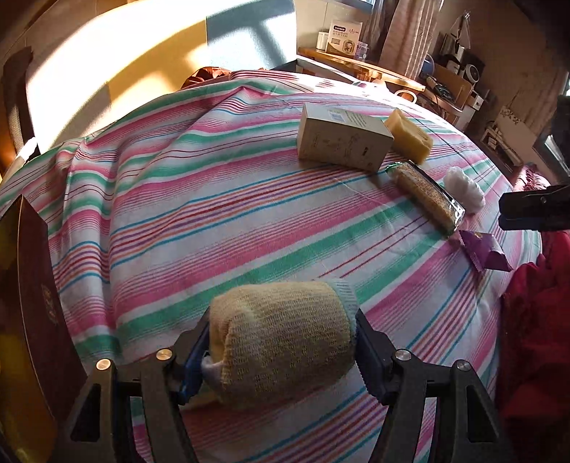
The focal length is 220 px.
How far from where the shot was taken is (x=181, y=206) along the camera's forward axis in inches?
6.67

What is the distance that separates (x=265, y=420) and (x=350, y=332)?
69mm

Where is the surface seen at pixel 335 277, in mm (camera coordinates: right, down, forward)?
(35, 31, 149)

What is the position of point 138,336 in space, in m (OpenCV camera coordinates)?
(-0.089, 0.062, 0.102)

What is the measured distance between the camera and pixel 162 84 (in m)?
0.587

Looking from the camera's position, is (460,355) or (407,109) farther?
(407,109)

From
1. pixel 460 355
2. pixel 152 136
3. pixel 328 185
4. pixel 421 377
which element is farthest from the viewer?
pixel 152 136

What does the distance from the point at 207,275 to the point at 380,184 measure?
199 mm

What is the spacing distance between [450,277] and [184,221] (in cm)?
23.6

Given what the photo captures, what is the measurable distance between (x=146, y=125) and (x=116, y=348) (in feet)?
0.954

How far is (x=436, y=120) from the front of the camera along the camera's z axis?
0.492 meters

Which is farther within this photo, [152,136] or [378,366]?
[152,136]

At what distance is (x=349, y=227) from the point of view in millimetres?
182

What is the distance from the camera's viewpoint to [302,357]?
7.7 centimetres

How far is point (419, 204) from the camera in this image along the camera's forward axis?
0.219 meters

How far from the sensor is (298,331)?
0.266 feet

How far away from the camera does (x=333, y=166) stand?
235 mm

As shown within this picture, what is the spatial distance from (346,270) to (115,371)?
0.150 metres

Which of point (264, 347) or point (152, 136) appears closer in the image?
point (264, 347)

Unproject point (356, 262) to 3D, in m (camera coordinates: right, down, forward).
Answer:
(0.054, 0.022, 0.160)

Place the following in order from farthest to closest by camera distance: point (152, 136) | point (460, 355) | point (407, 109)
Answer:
1. point (407, 109)
2. point (152, 136)
3. point (460, 355)

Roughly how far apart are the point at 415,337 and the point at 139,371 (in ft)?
0.539

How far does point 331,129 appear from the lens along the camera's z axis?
0.203 m
